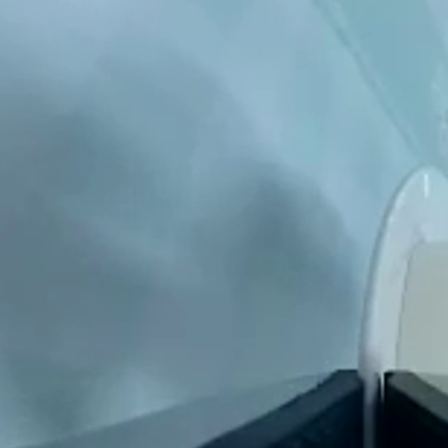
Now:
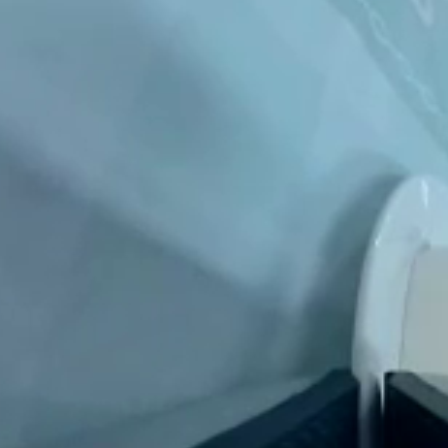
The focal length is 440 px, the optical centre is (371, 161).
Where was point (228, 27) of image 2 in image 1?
out of view
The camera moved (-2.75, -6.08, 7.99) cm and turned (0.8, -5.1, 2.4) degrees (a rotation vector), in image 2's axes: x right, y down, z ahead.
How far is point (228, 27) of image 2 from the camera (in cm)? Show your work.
Match in image 1: out of view, so can't triangulate
Depth by eye: about 10.0 cm
